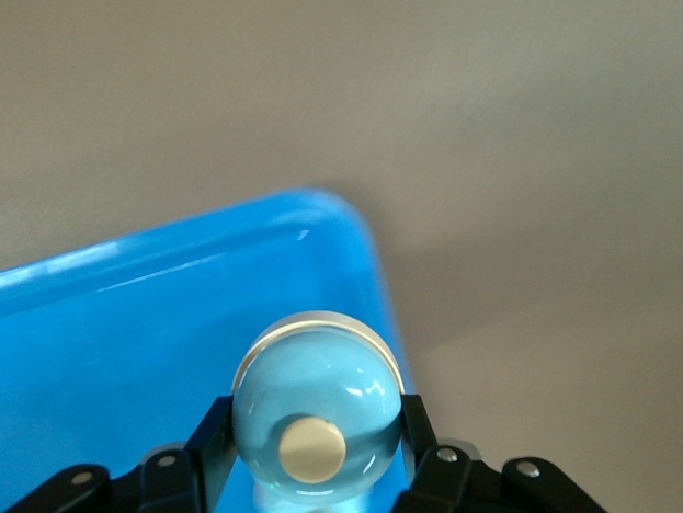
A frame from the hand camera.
**Compute the depth of the surface at (505, 244) in camera coordinates. Answer in millimetres.**
249

**Which of the surface at (238, 486) and the surface at (225, 82) is at the greater distance from the camera?**
surface at (238, 486)

**Say how far the surface at (32, 379) is from the surface at (334, 72). Answer in millimetres.**
236

